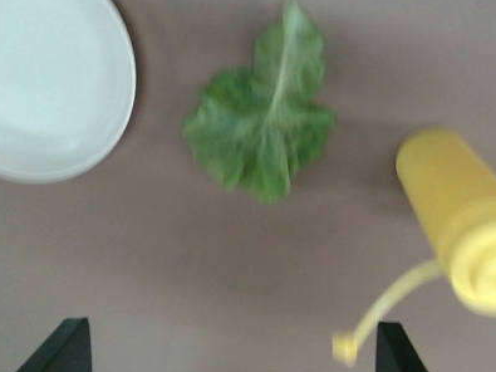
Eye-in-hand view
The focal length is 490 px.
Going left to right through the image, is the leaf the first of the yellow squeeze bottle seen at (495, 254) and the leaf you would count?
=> yes
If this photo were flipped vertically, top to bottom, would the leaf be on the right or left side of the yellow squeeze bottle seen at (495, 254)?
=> left
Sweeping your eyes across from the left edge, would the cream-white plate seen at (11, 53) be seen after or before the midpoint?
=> before
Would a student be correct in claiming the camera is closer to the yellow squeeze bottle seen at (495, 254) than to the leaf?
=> yes
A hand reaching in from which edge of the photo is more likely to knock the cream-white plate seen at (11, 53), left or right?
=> left
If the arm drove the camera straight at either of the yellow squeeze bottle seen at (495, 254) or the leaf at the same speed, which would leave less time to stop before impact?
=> the yellow squeeze bottle
